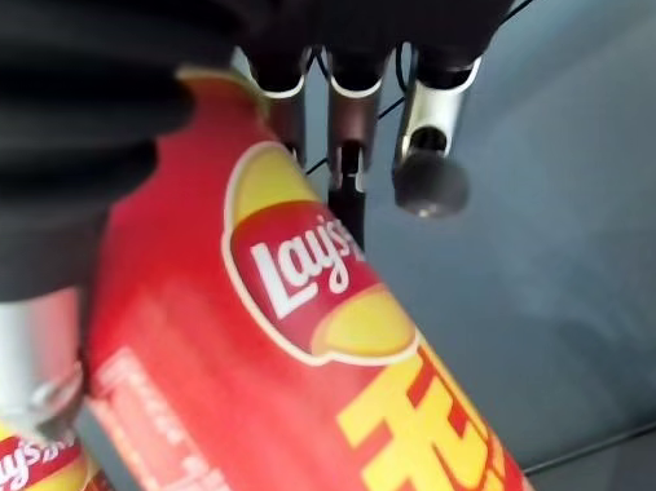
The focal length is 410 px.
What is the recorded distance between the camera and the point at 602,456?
1.053 ft

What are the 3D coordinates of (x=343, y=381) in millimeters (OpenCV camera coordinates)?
(3, 26, 78)

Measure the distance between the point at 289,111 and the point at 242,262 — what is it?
6.4 centimetres

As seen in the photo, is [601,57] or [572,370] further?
[572,370]

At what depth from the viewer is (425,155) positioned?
11.6 centimetres

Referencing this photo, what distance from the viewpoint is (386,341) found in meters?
0.085

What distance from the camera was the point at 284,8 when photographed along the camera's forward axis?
0.063 metres

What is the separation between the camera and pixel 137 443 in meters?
0.078

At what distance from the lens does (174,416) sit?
7.6 centimetres

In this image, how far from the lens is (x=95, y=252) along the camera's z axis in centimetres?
6.4

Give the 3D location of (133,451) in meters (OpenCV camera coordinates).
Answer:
(-0.038, 0.041, 0.079)

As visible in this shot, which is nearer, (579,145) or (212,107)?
(212,107)

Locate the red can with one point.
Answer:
(308, 346)

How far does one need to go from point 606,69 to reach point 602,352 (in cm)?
20.9

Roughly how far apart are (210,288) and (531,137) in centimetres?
31.0

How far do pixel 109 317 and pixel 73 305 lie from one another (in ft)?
0.045

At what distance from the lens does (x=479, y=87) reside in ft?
1.063

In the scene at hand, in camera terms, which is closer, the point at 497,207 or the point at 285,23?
the point at 285,23
